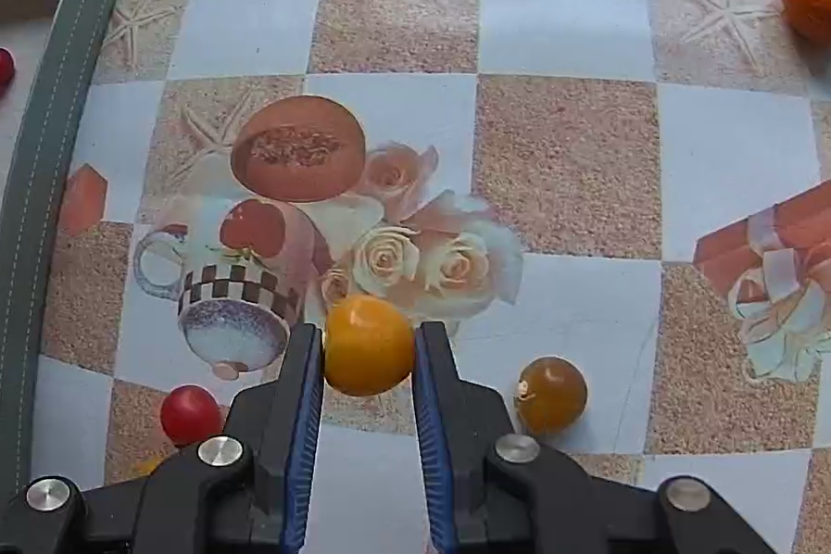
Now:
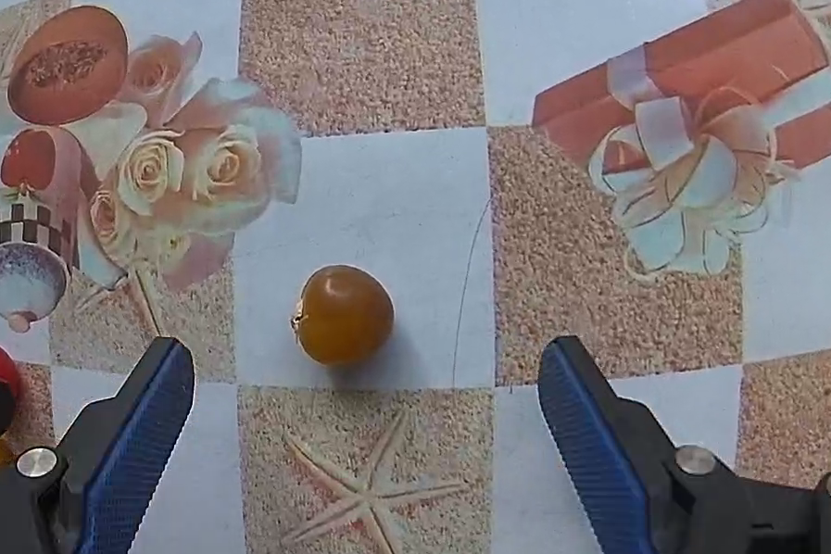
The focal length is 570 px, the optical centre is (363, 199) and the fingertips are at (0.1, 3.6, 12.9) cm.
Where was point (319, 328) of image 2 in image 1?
[539, 404]
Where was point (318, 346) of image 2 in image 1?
[533, 417]
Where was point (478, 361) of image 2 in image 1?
[634, 434]
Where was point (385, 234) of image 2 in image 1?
[581, 335]
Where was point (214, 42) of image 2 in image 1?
[449, 157]
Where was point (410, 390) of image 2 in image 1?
[582, 453]
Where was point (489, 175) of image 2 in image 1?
[660, 297]
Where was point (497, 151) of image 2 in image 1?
[668, 280]
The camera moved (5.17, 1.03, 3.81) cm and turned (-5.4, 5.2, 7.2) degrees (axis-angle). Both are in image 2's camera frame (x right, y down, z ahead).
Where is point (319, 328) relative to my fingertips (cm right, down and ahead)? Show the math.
In image 1: (539, 404)
Lens distortion: too large to triangulate
Depth by eye ≈ 12.1 cm
Right of the camera = (x - centre x) · depth / focal length = (319 - 363) · 12.1 / 570 = -0.9 cm
Down from the camera = (y - centre y) · depth / focal length = (328 - 199) · 12.1 / 570 = 2.7 cm
Offset = (right, down, depth) - fingertips = (-0.9, 2.7, 12.1) - (0.1, 3.6, 12.9) = (-1.0, -0.9, -0.8) cm
Would the fingertips close on that exact spot? maybe
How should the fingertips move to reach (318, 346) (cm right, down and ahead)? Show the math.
In image 1: (533, 417)
Lens distortion: too large to triangulate
Depth by eye ≈ 12.2 cm
Right of the camera = (x - centre x) · depth / focal length = (318 - 363) · 12.2 / 570 = -1.0 cm
Down from the camera = (y - centre y) · depth / focal length = (346 - 199) · 12.2 / 570 = 3.1 cm
Offset = (right, down, depth) - fingertips = (-1.0, 3.1, 12.2) - (0.1, 3.6, 12.9) = (-1.1, -0.5, -0.7) cm
Would the fingertips close on that exact spot? yes
